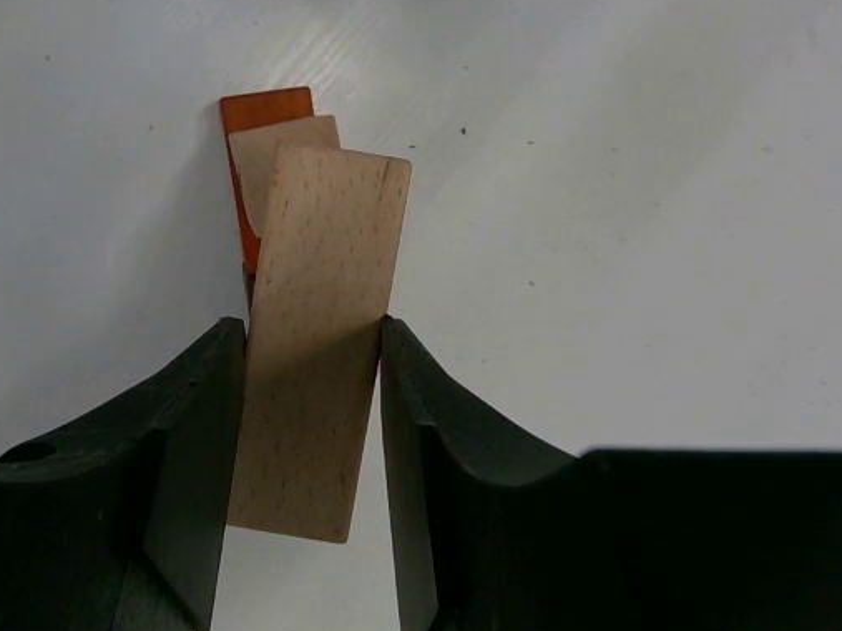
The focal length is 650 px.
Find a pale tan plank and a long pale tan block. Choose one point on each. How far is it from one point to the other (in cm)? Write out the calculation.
Pale tan plank: pixel (253, 146), depth ≈ 18.3 cm
Long pale tan block: pixel (334, 208), depth ≈ 14.2 cm
Offset across the image ≈ 3.0 cm
Depth offset = 18.3 - 14.2 = 4.1 cm
Distance = √(offset across the image² + depth offset²) = √(3.0² + 4.1²) = 5.1 cm
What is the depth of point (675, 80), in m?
0.268
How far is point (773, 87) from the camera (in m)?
0.278
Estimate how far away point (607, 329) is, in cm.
28.6
